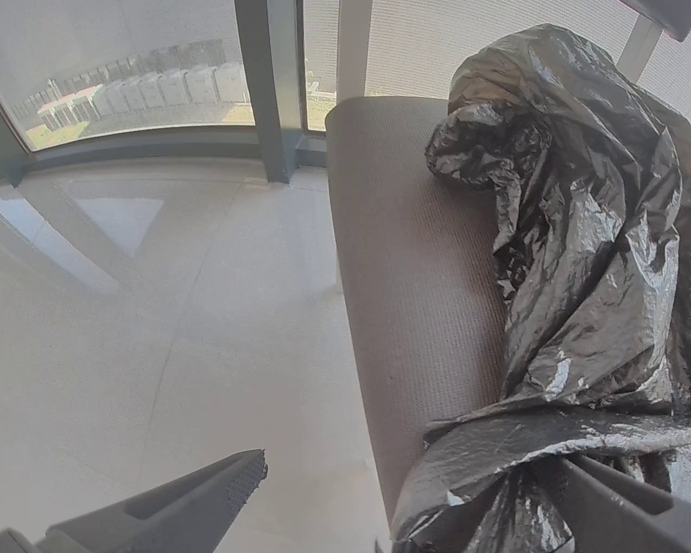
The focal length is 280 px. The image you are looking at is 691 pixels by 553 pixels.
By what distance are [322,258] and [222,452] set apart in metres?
0.466

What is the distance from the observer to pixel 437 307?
12.2 cm

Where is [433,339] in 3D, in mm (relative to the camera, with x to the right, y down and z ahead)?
(38, 27, 115)

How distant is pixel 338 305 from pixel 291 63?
0.564 m

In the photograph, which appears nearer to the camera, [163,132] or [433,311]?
[433,311]

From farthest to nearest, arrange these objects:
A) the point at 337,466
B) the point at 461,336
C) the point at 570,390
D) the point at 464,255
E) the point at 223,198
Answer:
the point at 223,198
the point at 337,466
the point at 464,255
the point at 461,336
the point at 570,390

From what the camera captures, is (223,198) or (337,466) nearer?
(337,466)

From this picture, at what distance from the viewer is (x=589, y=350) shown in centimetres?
6.8

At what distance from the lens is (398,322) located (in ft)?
0.400

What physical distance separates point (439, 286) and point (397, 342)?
3.4 centimetres

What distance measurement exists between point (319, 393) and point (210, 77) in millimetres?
908

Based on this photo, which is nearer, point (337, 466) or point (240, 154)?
point (337, 466)

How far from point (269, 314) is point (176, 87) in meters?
0.783

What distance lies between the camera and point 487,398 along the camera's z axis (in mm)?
100

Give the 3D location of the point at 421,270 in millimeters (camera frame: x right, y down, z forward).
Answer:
(37, -3, 133)

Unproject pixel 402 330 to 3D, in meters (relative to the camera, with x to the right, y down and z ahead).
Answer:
(0.025, 0.024, 0.119)

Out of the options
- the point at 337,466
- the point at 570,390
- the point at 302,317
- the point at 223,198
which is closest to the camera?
the point at 570,390

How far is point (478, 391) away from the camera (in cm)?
10.1

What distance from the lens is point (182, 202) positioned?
2.524 ft

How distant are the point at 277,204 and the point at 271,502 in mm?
689

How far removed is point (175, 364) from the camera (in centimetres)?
54.0

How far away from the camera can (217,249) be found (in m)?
0.686

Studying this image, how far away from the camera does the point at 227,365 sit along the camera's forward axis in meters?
0.542
